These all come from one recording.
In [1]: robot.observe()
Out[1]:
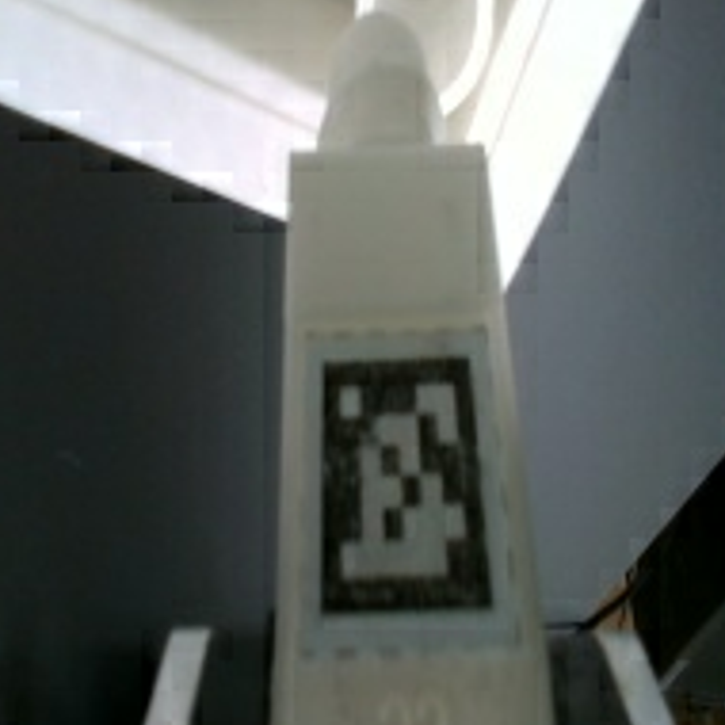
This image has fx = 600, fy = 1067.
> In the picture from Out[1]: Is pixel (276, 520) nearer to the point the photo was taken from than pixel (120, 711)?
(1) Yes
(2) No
(1)
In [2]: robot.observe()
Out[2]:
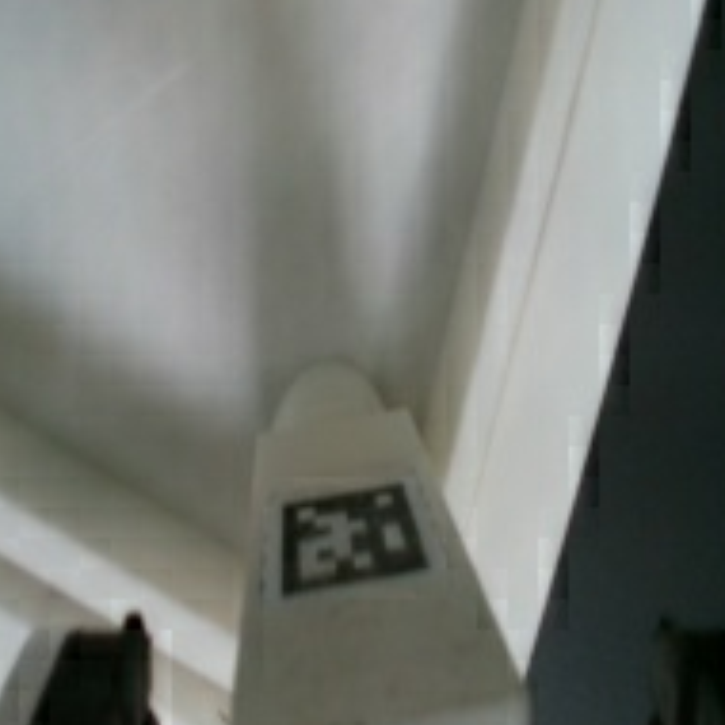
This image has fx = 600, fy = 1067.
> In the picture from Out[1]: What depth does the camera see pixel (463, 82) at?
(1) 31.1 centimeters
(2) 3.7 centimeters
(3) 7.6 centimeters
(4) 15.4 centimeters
(4)
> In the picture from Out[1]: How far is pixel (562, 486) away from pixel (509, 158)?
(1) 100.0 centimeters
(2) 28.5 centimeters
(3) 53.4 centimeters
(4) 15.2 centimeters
(4)
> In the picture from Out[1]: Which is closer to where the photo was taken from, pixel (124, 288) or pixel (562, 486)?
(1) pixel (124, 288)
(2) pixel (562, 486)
(1)
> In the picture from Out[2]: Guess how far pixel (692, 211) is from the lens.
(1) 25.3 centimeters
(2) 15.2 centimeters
(2)
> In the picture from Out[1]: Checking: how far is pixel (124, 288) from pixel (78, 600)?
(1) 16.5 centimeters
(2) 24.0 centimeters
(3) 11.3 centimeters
(1)
